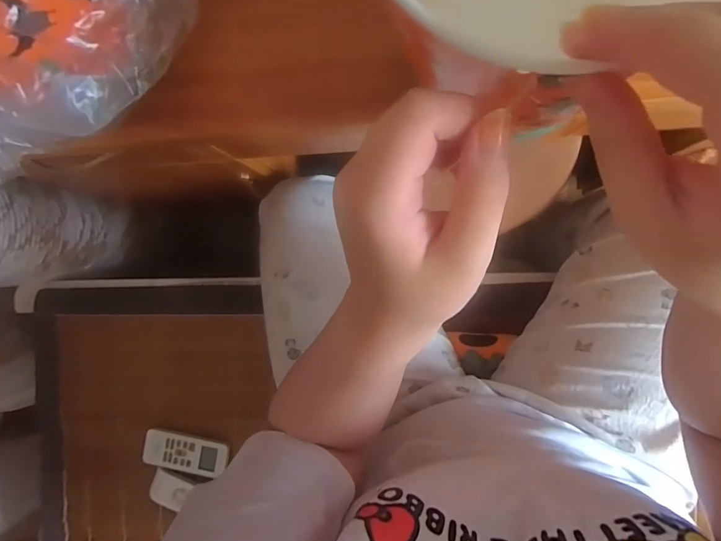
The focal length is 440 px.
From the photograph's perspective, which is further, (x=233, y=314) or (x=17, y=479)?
(x=17, y=479)

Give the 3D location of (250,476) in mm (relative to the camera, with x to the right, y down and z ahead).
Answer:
(-81, 151, 319)

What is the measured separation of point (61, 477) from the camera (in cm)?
69.8

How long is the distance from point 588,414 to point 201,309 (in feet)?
1.794

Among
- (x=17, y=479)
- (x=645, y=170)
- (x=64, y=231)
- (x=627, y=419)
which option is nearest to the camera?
(x=645, y=170)

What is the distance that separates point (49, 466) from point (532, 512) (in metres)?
0.759

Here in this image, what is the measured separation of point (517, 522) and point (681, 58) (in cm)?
29.4

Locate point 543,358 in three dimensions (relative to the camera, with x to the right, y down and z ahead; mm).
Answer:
(213, 103, 505)

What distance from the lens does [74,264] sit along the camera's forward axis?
28.21 inches

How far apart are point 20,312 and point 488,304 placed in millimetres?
735

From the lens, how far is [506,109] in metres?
0.160

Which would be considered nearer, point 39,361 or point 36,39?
point 36,39

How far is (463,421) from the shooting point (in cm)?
43.2

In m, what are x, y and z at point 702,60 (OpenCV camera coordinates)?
(0.086, -0.053, 0.109)

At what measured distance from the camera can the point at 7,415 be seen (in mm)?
1067

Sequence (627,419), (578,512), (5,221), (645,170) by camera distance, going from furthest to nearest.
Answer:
(5,221) > (627,419) > (578,512) > (645,170)

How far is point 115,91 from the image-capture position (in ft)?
0.913

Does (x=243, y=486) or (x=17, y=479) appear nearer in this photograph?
(x=243, y=486)

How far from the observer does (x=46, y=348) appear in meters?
0.699

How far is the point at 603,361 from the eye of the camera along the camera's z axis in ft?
1.534

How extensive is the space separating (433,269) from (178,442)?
63.8 centimetres

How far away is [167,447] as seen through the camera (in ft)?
2.203

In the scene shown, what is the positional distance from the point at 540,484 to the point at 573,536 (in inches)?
1.83
